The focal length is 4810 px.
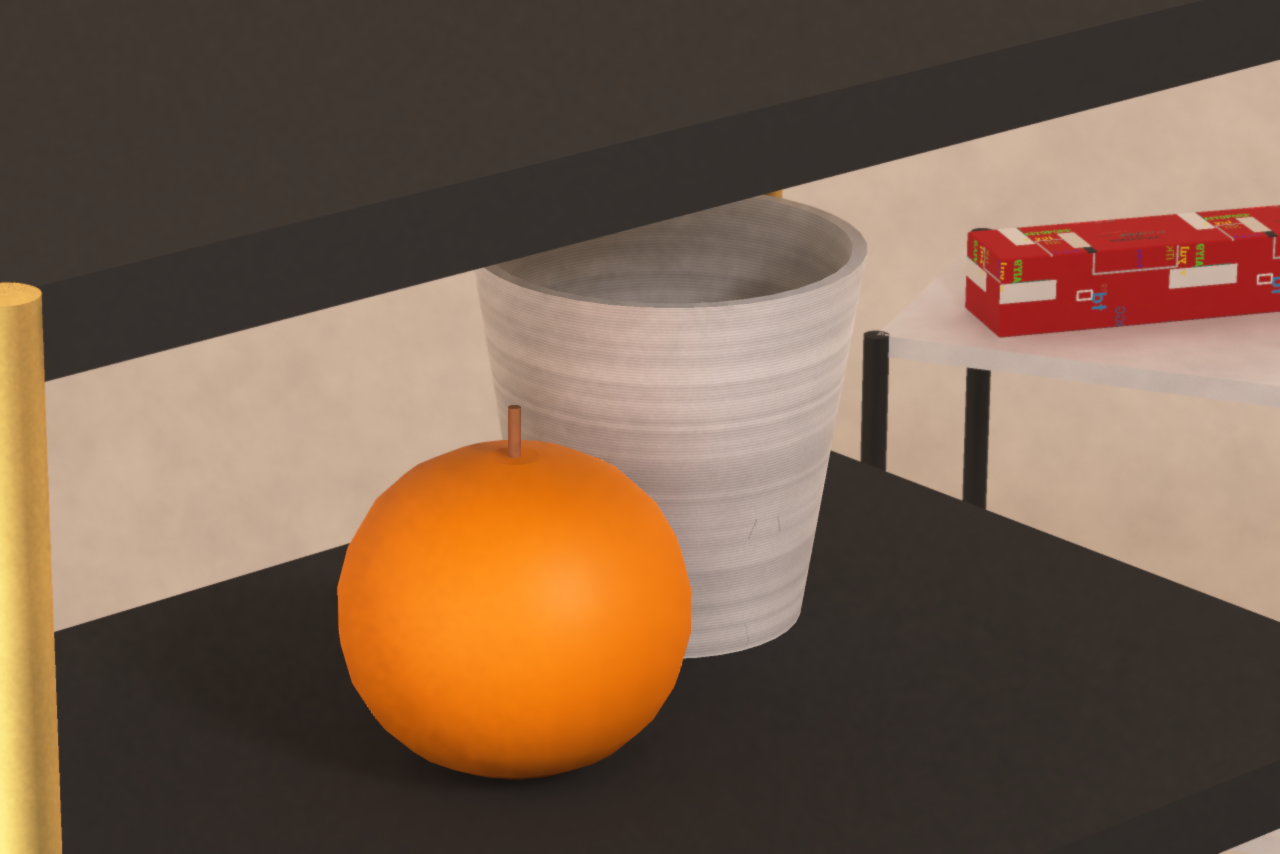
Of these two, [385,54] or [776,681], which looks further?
[776,681]

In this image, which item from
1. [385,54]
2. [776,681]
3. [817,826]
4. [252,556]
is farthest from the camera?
[252,556]

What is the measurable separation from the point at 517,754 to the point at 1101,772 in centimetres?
11.9

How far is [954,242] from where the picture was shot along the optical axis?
339.6cm

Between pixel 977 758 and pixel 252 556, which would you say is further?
pixel 252 556

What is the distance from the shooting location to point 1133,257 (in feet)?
7.781

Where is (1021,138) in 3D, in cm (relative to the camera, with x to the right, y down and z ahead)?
(26.6, -20.1, 335.3)

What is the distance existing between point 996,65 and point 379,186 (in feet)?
0.441

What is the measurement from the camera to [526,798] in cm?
94.0

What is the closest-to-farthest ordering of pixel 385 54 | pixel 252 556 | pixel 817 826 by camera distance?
pixel 385 54 → pixel 817 826 → pixel 252 556

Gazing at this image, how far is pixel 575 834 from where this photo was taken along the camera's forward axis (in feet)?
3.034

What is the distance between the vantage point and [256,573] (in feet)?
3.448

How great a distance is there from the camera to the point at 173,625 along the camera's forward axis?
1.022 metres

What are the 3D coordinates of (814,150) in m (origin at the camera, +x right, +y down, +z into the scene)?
(0.030, -0.048, 0.826)

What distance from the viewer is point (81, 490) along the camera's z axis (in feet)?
12.221

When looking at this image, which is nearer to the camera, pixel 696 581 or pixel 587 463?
pixel 587 463

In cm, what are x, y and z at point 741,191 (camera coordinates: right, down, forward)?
(1.7, -4.0, 81.7)

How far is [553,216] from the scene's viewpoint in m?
0.789

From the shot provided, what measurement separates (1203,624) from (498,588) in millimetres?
187

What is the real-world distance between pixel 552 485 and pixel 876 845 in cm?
9.3

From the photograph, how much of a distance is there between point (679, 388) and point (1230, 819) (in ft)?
0.461

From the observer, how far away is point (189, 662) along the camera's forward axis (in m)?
1.003

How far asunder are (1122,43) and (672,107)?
101 mm
